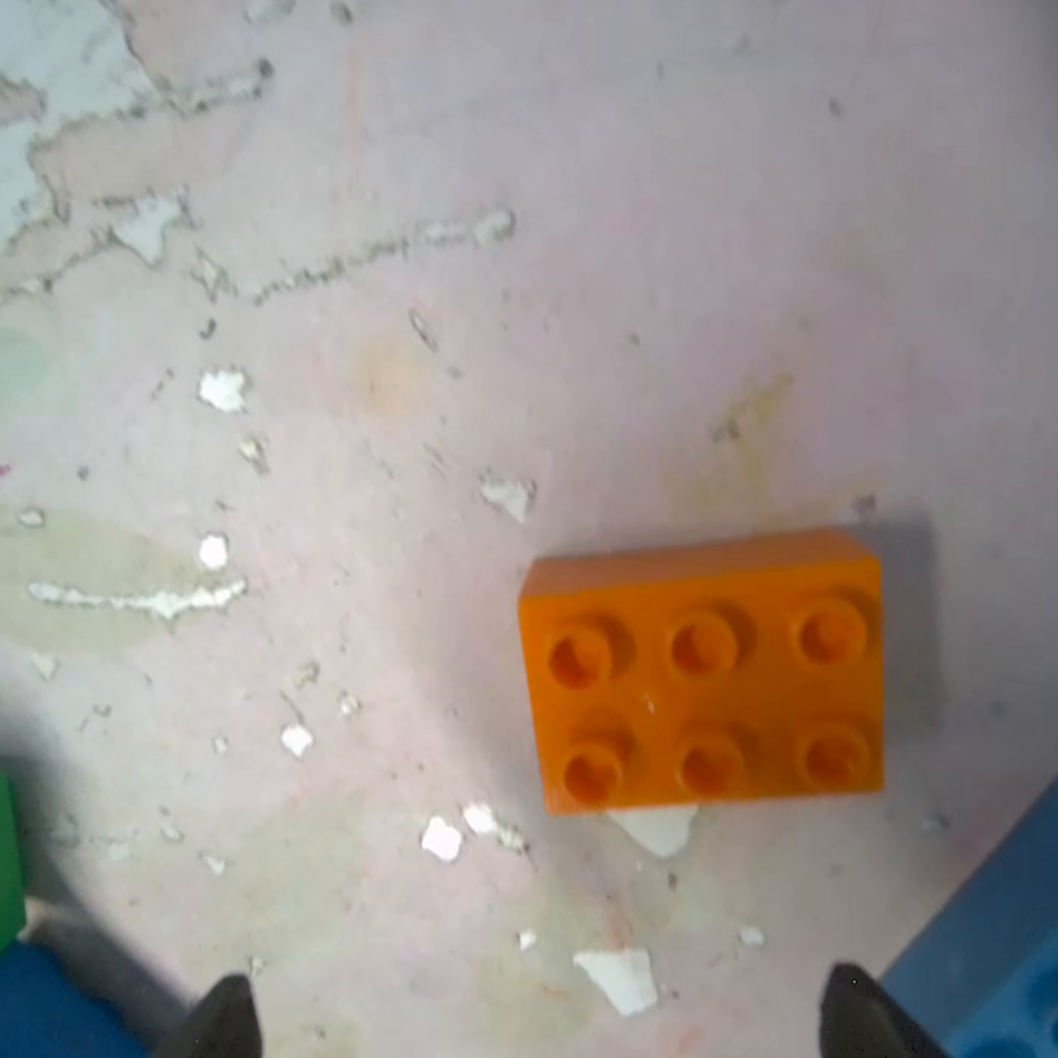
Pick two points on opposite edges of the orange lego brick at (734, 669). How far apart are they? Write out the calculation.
Physical size: about 4.7 cm
Opposite edges: (528, 686), (885, 658)
Apparent size = sqrt((885 - 528)^2 + (686 - 658)^2) = 358 px
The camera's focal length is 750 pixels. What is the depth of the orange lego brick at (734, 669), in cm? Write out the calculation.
Distance from the camera = focal length * physical size / apparent size = 750 * 4.7 / 358 = 9.8 cm
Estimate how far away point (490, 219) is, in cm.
10.9
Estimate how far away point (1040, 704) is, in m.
0.118
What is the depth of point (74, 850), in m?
0.148
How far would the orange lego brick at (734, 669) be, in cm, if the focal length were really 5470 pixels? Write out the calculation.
Distance from the camera = focal length * physical size / apparent size = 5470 * 4.7 / 358 = 71.8 cm
